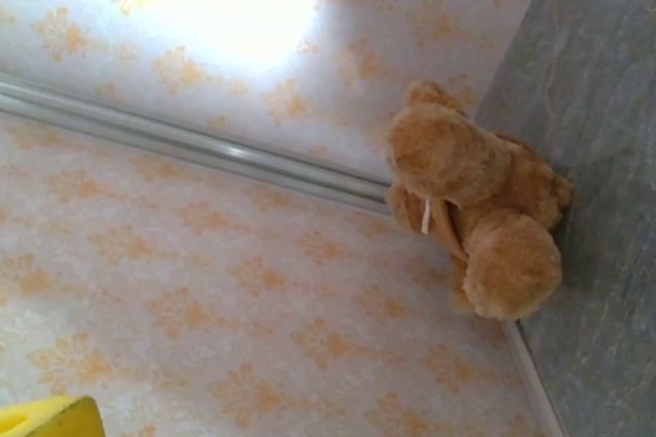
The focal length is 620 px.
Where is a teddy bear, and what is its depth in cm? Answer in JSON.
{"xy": [473, 190], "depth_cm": 44.9}
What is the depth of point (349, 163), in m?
0.772
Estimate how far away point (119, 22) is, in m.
0.653
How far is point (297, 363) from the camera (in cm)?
51.1
